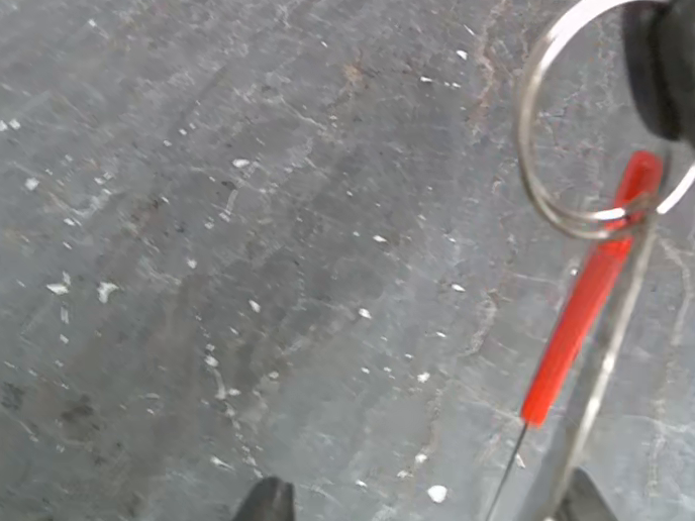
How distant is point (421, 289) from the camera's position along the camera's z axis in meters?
0.411

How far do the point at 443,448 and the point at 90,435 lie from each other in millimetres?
170

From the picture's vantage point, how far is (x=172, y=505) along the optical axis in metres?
0.340

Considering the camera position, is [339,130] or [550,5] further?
[550,5]

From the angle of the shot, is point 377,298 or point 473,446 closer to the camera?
point 473,446

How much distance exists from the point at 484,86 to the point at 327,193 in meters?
0.164

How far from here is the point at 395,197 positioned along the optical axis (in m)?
0.449

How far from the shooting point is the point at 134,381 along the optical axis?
371mm

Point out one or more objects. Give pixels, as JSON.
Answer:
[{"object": "silver split ring", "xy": [578, 107]}, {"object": "red sleeve", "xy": [578, 296]}]

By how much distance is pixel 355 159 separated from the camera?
465 millimetres

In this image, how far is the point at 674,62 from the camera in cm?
5.8

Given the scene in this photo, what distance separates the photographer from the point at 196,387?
371 millimetres

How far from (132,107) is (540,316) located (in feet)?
0.990

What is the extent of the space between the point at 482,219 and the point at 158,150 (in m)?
0.217

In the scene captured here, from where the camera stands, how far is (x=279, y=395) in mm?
370

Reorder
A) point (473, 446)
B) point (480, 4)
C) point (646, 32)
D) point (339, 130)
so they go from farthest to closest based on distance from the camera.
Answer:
point (480, 4)
point (339, 130)
point (473, 446)
point (646, 32)

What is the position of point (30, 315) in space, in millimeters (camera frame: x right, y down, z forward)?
(-163, 23, 386)

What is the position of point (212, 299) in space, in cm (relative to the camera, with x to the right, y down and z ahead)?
(-7.3, 1.6, 39.8)
